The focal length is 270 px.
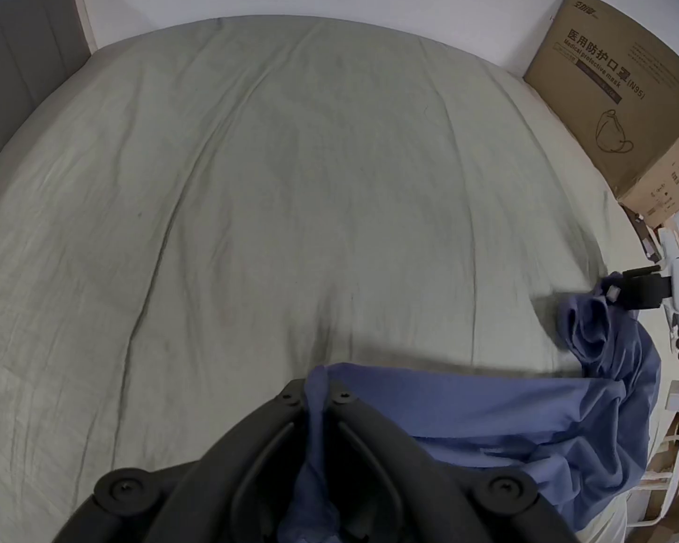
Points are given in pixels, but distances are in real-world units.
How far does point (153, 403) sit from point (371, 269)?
181 mm

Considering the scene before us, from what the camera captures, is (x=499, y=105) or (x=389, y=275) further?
(x=499, y=105)

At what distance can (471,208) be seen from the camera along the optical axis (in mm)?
252

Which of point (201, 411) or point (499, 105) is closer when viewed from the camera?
point (201, 411)

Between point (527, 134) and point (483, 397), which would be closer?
point (483, 397)

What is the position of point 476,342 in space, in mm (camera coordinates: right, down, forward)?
(109, 56, 191)

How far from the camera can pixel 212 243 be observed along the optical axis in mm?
185

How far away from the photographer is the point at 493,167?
29.9 centimetres

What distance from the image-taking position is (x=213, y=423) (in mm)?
135

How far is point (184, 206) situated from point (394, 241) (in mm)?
177

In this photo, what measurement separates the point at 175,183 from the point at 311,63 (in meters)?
0.310

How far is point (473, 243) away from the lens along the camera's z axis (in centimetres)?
23.3

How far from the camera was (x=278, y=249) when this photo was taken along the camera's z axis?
7.61 inches

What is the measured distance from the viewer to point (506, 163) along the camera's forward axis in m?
0.313

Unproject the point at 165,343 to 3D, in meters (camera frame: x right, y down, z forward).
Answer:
(-0.115, 0.048, 0.149)

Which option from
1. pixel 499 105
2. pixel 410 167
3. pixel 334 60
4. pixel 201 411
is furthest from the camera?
pixel 499 105

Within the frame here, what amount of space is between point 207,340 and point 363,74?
42.5 centimetres

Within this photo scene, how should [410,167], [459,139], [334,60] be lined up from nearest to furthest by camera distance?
[410,167]
[459,139]
[334,60]

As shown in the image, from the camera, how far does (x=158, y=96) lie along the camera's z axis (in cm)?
26.0

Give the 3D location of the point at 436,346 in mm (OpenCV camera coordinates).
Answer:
(72, 55, 184)

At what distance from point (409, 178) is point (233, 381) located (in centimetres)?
23.5

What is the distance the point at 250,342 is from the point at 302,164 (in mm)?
164

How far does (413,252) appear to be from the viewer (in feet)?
0.704
